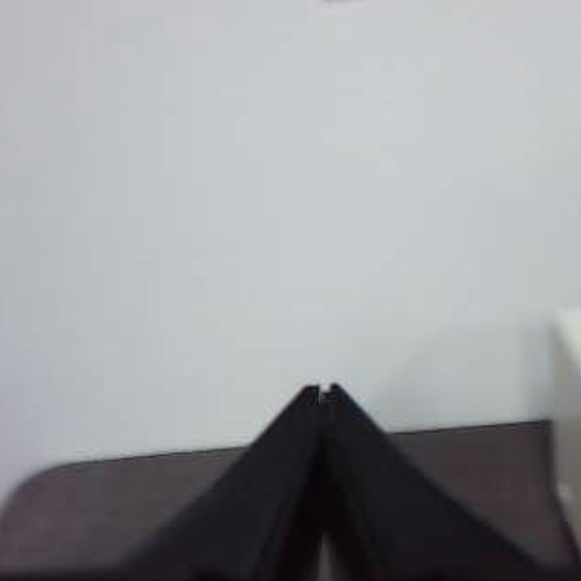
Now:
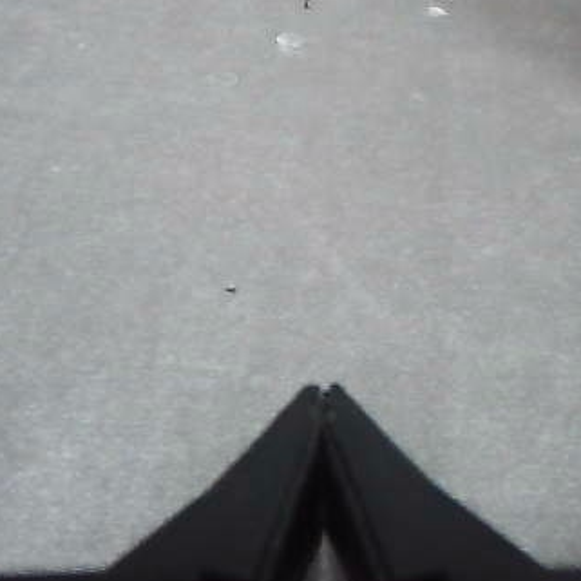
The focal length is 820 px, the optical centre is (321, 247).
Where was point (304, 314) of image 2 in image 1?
out of view
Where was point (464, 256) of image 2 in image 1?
out of view
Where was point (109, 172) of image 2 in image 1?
out of view
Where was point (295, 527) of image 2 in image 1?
on the gripper
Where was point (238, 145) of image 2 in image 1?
out of view
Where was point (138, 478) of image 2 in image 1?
out of view
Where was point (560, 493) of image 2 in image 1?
out of view
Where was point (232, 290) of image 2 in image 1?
out of view
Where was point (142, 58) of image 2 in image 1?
out of view
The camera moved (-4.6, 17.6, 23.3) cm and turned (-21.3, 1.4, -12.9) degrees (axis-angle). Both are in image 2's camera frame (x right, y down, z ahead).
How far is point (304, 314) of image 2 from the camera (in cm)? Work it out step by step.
Match in image 1: out of view, so can't triangulate
Depth ~ 28.8 cm
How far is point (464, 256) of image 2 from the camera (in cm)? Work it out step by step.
Match in image 1: out of view, so can't triangulate
Depth ~ 31.9 cm
